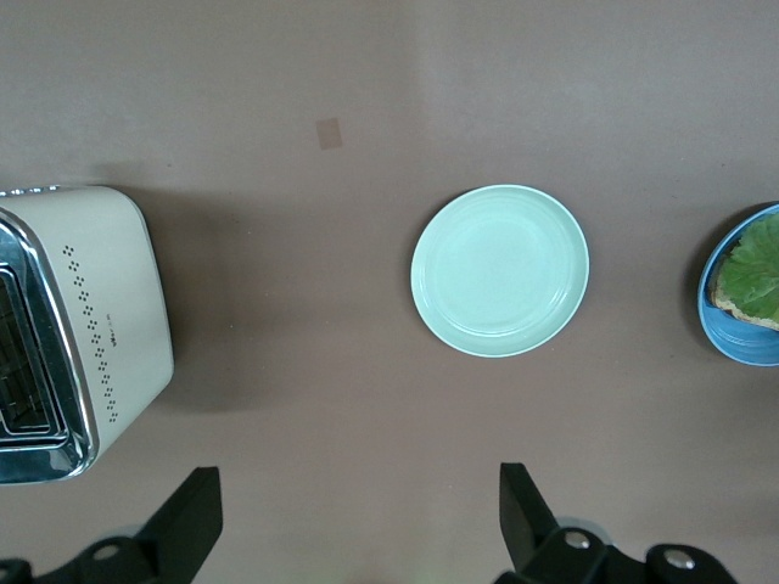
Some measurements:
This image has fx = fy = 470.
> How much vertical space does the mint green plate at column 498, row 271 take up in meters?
0.015 metres.
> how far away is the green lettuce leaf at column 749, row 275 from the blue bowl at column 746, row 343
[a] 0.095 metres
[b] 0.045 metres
a
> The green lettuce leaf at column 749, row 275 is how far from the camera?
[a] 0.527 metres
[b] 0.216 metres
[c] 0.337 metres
a
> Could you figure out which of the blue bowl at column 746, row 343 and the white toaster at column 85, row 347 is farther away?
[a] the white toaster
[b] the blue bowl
b
